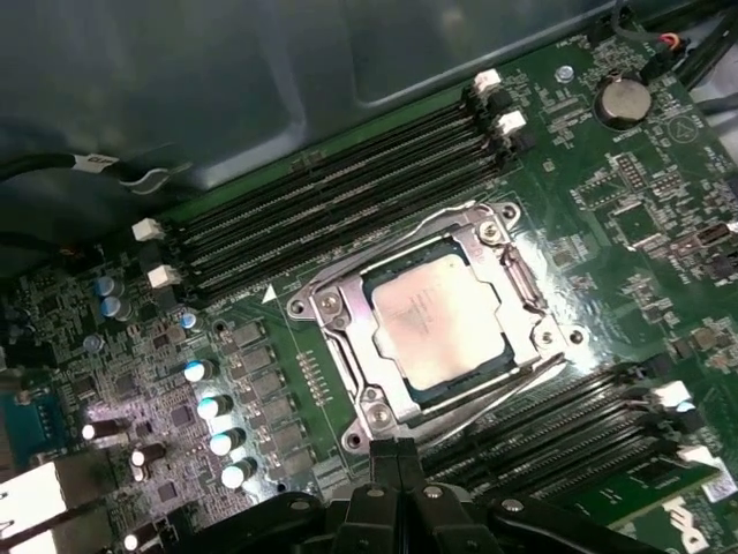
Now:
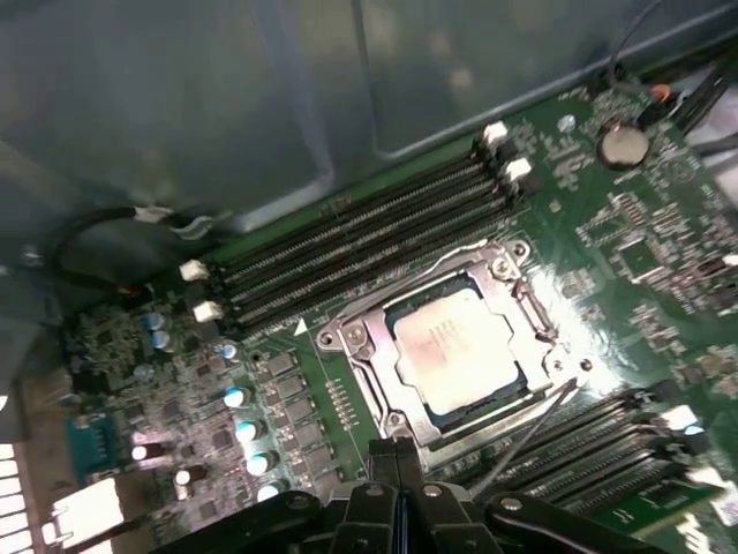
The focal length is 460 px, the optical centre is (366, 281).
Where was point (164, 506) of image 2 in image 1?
[119, 487]
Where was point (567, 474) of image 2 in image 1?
[553, 452]
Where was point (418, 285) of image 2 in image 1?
[398, 249]
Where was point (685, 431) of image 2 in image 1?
[677, 407]
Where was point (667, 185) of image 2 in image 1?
[668, 145]
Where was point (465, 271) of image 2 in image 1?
[450, 235]
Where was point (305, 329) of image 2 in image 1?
[273, 296]
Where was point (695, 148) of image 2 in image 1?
[700, 105]
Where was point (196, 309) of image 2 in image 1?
[150, 274]
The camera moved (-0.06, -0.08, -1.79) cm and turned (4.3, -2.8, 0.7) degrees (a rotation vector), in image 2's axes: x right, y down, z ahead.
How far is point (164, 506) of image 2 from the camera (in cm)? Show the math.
In image 1: (119, 487)
Lens distortion: small
Corrected for the turn = (119, 487) rotated by (-4.3, 2.8, -0.7) degrees = (141, 527)
Shift in x = 141 - 164 = -23 px
Pixels from centre = 141 - 366 = -225 px
Depth = (focal length * move right - pixels from centre * move ahead) / shift = (460 * (-0.06) - (-225) * (-1.79)) / (-23) = (-27.6 - 402.75) / (-23) = -430.35 / (-23) = 18.7 cm
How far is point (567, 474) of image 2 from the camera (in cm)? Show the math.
In image 1: (553, 452)
Lens distortion: small
Corrected for the turn = (553, 452) rotated by (-4.3, 2.8, -0.7) degrees = (589, 494)
Shift in x = 589 - 567 = 22 px
Pixels from centre = 589 - 366 = 223 px
Depth = (focal length * move right - pixels from centre * move ahead) / shift = (460 * (-0.06) - 223 * (-1.79)) / 22 = (-27.6 - (-399.17)) / 22 = 371.57 / 22 = 16.9 cm
